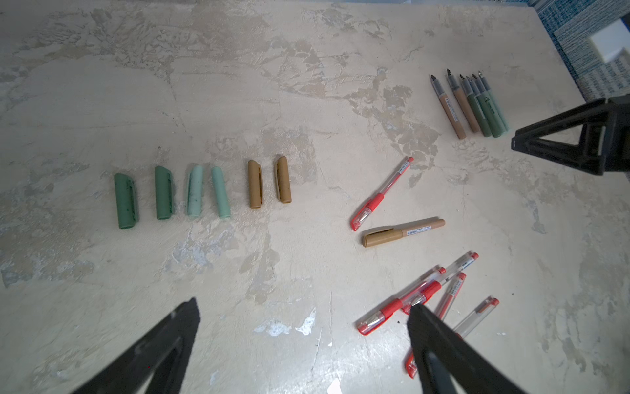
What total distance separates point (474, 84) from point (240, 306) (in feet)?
1.739

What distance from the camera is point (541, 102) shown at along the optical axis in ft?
1.533

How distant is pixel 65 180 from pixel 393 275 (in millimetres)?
405

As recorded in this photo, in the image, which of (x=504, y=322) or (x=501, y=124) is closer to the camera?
(x=504, y=322)

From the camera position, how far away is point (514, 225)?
368 millimetres

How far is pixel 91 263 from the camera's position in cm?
22.8

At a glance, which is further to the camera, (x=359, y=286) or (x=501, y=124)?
(x=501, y=124)

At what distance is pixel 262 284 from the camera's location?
25.9 centimetres

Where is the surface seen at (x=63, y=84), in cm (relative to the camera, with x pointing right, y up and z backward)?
(-28.9, 11.9, -26.5)

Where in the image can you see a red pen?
(380, 194)

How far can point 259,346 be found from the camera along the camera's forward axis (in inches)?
9.58

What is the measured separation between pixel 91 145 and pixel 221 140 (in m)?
0.143

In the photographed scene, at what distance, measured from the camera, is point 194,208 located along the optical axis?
252 millimetres

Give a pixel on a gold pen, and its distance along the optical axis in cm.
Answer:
(402, 232), 30.4 cm

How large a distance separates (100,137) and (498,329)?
574 millimetres

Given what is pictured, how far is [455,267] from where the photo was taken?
0.322 meters

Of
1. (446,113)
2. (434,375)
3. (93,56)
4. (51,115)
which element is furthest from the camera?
(446,113)

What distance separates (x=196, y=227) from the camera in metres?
0.259

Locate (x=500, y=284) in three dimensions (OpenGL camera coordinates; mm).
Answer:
(299, -133, -332)

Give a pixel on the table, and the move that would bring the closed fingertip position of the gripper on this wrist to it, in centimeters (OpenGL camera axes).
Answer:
(307, 85), offset (0.8, 20.3, -24.9)
